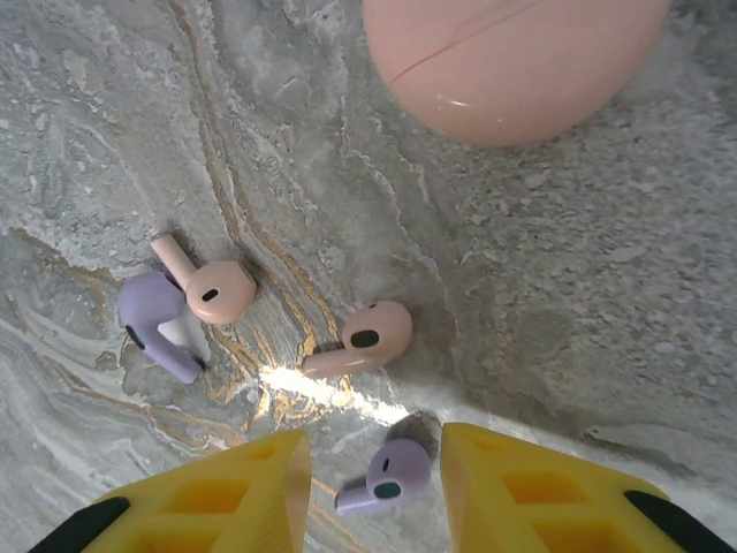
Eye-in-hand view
Query: For the quickest grab of the pink case at (513, 63), should the gripper parked at the right or left edge of the picture be used?
Result: right
Query: Suppose the pink case at (513, 63) gets flicked horizontally so it crosses the whole picture before leaving. Does it go right or left?
Result: left
